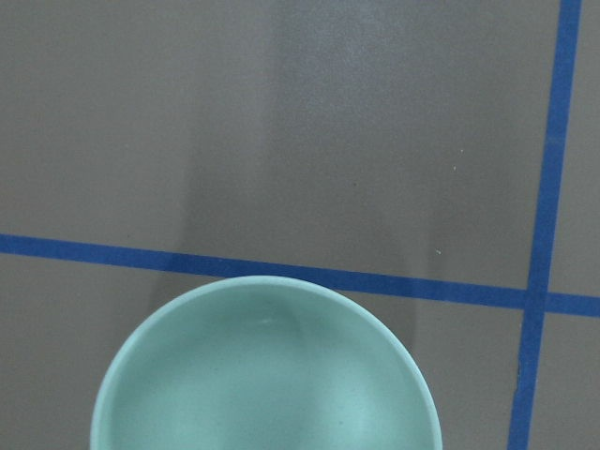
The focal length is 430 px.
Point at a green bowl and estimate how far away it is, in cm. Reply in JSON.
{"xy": [250, 363], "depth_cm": 21.4}
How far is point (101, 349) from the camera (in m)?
0.226
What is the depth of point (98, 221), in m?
0.224
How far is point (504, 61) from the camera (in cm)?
21.2
